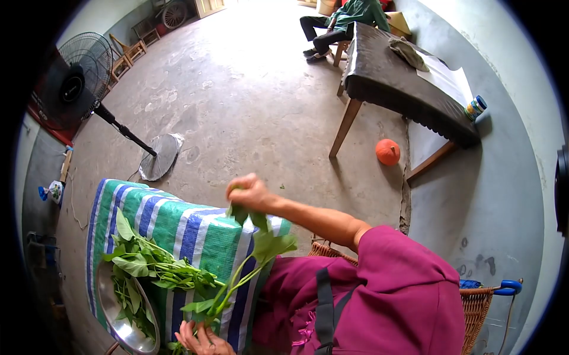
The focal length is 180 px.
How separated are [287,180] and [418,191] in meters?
0.862

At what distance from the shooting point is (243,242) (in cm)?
43.1

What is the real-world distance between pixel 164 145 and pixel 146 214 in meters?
0.967

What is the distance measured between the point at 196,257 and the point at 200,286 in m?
0.090

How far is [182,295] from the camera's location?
373 millimetres

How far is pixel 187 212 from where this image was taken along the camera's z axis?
44.8 cm

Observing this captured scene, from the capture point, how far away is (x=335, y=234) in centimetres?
35.3

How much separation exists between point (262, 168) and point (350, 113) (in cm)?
62.8

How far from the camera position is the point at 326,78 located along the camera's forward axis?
1381 mm

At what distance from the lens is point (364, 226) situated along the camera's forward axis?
36.1cm

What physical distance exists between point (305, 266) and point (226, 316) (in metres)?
0.265

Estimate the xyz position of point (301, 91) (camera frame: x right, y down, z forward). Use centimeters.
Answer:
(7.1, -79.1, 131.8)

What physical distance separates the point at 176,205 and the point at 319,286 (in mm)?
449

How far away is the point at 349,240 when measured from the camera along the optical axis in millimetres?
353

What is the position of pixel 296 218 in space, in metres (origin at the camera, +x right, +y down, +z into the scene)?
(0.006, 0.057, 0.354)

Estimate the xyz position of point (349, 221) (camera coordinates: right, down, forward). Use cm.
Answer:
(11.9, 6.6, 36.3)

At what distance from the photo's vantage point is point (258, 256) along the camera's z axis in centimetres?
35.3

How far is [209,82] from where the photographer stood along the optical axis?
134.3 cm
